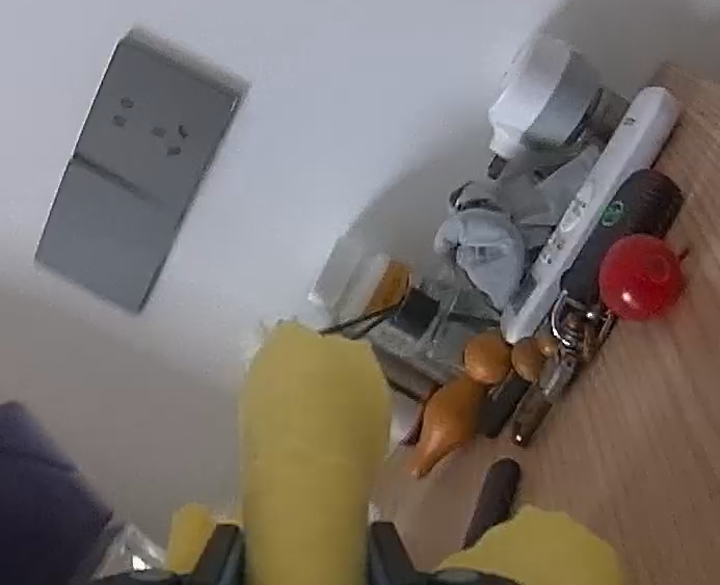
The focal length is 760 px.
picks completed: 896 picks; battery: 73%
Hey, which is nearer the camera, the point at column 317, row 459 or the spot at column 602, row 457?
the point at column 317, row 459
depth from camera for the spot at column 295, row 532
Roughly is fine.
116 millimetres
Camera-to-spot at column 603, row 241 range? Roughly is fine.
310 millimetres
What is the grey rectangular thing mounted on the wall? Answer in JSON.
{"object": "wall socket plate"}
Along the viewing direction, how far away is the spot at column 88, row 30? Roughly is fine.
442 millimetres
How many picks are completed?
896 picks
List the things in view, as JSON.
["grey wall socket plate", "white remote-like stick", "round red object", "orange gourd-shaped object", "metal keyring", "dark cylindrical object", "white and grey rounded object", "clear container", "yellow gripper fingers", "wooden surface"]
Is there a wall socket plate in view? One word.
Yes
